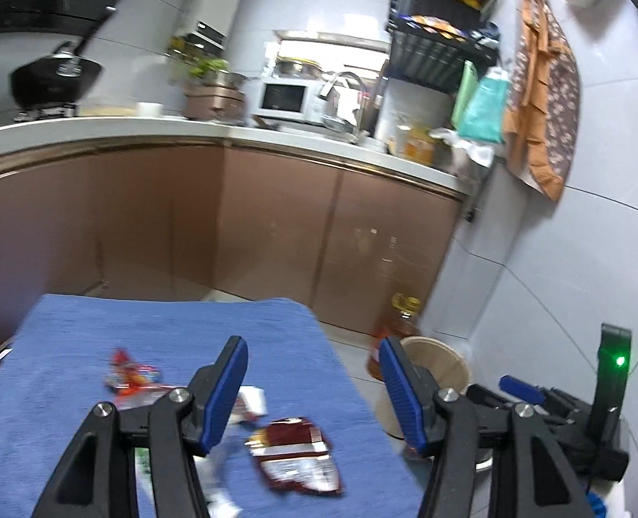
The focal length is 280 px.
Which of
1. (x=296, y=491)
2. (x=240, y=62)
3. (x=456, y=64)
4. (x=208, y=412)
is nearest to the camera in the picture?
(x=208, y=412)

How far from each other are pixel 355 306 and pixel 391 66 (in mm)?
1153

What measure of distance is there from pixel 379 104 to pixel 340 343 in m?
1.250

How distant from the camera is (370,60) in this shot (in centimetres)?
134.4

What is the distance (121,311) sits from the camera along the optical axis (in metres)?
0.402

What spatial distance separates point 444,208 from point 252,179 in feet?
2.335

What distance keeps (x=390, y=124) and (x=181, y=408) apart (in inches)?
59.10

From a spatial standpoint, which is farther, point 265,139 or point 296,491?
point 265,139

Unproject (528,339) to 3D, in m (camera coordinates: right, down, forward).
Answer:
(0.536, 0.198, 0.535)

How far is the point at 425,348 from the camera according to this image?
0.871 m

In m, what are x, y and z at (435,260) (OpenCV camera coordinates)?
(0.436, 0.002, 0.975)

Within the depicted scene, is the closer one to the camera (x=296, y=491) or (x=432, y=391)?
(x=432, y=391)

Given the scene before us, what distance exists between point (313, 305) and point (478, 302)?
2.137 feet

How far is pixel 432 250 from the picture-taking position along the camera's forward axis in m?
0.964

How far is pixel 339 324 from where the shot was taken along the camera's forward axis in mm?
1154

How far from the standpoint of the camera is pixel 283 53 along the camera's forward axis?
140.2 cm

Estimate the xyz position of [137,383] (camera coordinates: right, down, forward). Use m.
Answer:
(-0.215, 0.146, 0.251)

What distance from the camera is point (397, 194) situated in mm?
921

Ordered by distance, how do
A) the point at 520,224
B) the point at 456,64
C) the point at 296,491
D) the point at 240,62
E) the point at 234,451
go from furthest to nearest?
the point at 240,62, the point at 456,64, the point at 520,224, the point at 234,451, the point at 296,491

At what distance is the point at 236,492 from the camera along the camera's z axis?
0.203m

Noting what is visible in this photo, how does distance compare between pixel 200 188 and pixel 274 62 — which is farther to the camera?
pixel 274 62

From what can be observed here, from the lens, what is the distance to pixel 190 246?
36.51 inches

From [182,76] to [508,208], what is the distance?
64.38 inches
